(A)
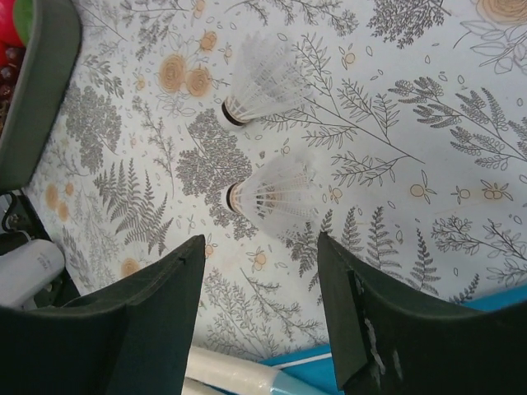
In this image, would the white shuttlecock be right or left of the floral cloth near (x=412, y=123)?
left
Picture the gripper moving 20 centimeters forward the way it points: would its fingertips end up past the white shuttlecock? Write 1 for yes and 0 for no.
1
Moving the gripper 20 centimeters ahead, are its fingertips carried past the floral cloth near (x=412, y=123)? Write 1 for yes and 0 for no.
1
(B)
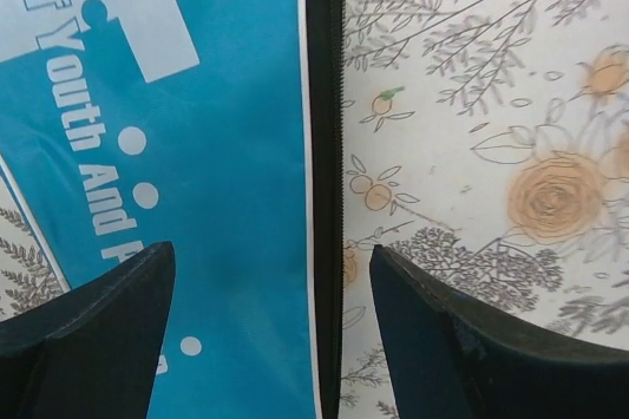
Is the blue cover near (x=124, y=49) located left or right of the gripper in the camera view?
left
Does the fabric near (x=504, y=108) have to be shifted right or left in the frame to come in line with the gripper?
left
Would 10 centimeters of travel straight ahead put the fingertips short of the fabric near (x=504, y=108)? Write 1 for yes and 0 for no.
0
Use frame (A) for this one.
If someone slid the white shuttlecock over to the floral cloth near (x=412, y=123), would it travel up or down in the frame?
up
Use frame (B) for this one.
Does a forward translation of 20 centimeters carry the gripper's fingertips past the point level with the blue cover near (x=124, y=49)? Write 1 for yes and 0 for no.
1
